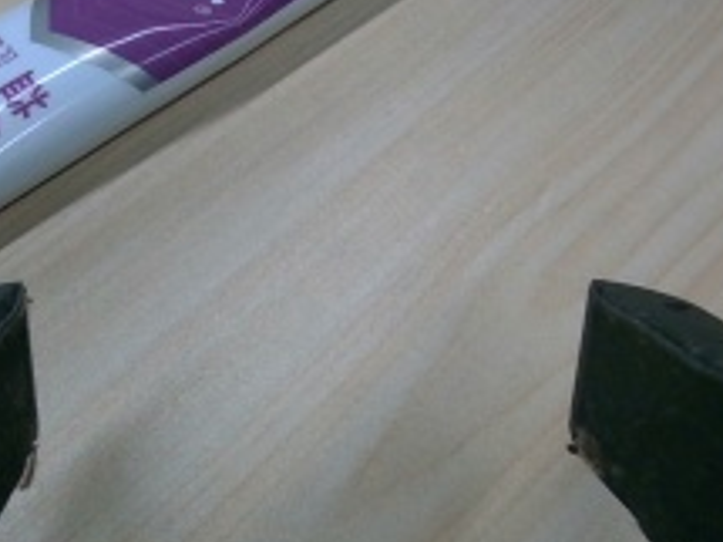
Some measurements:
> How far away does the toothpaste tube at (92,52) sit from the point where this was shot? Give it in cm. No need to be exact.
13 centimetres.
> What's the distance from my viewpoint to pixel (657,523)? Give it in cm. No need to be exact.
9 centimetres.
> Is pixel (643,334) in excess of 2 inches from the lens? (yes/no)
Yes.
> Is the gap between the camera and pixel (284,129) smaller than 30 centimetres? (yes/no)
Yes.
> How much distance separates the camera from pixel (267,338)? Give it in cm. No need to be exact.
13 centimetres.
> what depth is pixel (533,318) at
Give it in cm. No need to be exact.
14 centimetres.
